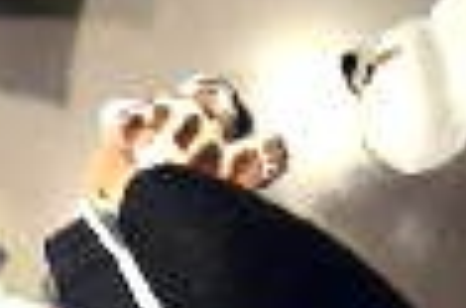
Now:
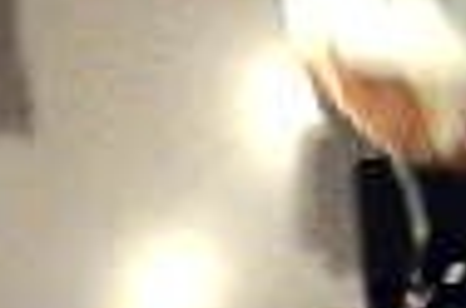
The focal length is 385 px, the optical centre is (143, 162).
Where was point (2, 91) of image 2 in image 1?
[62, 82]
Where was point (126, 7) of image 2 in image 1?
[121, 71]
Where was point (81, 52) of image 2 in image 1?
[99, 81]
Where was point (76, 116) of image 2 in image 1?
[90, 107]
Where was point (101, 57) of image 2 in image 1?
[106, 87]
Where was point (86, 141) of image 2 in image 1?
[90, 118]
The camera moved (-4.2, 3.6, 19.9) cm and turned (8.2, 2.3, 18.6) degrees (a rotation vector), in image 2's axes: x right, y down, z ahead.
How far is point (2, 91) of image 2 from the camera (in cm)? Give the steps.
In image 1: (62, 82)
Lens distortion: too large to triangulate
Depth by eye: about 16.1 cm
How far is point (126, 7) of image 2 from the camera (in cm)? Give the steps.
In image 1: (121, 71)
Lens distortion: too large to triangulate
Depth by eye: about 13.3 cm
